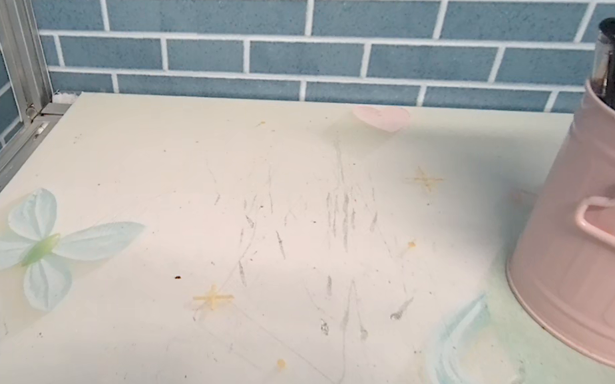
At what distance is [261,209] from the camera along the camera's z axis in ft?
1.090

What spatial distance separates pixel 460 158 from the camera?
411mm

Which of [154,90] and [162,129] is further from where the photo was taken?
[154,90]

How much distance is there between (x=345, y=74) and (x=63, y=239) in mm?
322

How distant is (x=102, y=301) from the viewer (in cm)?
25.5

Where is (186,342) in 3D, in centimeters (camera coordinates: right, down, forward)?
(-6.8, 7.7, 24.4)

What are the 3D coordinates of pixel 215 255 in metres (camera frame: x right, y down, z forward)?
(-0.063, 0.040, 0.294)

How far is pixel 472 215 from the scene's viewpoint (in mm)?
354

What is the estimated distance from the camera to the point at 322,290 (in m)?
0.284

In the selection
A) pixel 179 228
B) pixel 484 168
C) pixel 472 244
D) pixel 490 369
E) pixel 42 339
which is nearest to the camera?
pixel 42 339

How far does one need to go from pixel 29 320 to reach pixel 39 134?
231 mm

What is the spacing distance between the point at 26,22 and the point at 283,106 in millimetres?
291

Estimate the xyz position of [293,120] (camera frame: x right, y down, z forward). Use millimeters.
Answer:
(-17, -63, 427)

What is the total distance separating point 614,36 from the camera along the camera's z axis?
22.4cm

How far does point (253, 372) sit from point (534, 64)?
1.325 feet

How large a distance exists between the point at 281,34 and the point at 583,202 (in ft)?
1.012

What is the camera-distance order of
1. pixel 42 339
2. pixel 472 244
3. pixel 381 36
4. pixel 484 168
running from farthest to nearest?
pixel 381 36 → pixel 484 168 → pixel 472 244 → pixel 42 339

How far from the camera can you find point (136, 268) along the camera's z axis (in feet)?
0.908

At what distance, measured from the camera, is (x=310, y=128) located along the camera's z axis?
0.419 m

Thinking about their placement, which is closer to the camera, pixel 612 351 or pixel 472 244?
pixel 612 351

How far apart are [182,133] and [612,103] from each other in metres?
0.301

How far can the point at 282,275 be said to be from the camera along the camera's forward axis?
0.945 ft

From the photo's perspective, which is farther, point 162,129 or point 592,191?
point 162,129
